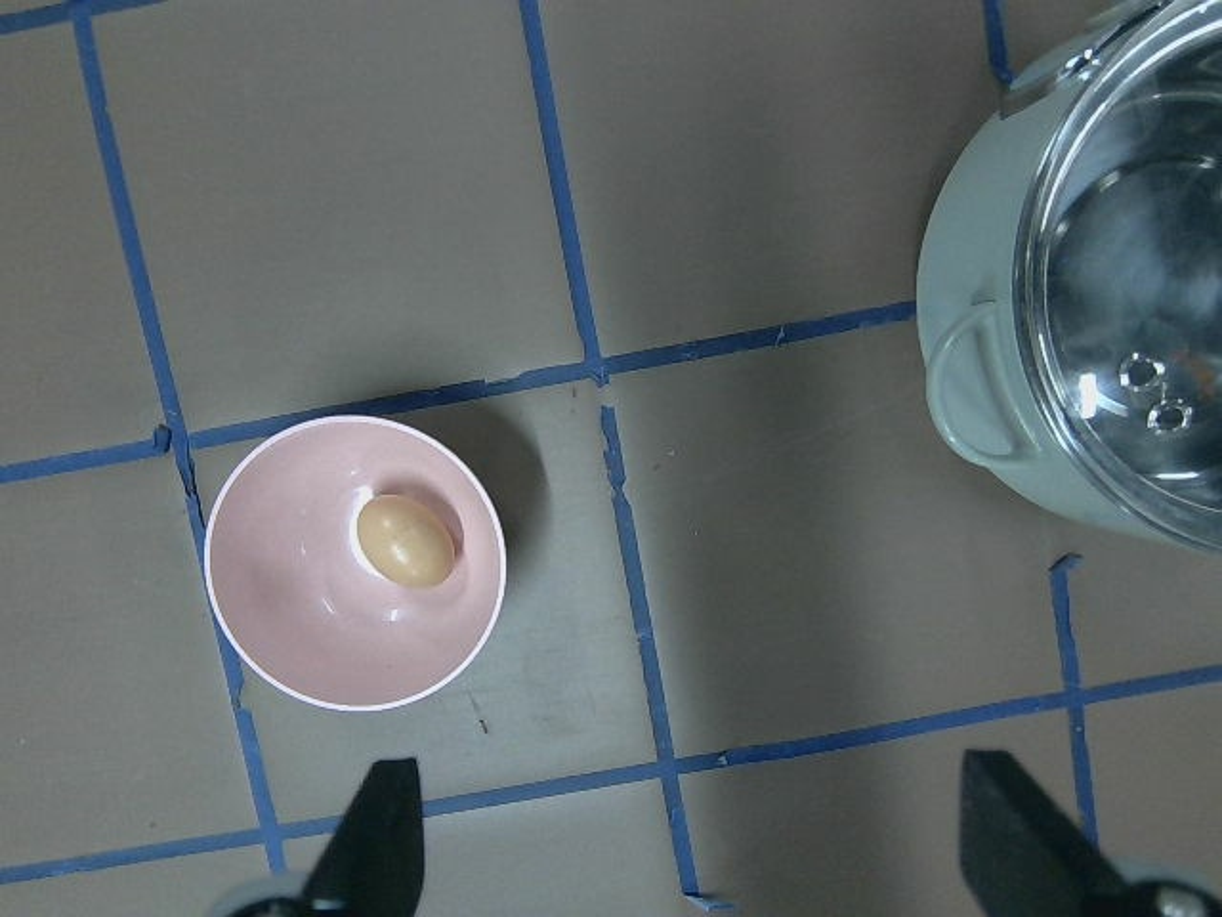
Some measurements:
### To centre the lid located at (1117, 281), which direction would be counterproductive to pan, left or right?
left

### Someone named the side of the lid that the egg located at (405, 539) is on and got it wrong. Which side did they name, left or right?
right

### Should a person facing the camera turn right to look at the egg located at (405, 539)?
yes

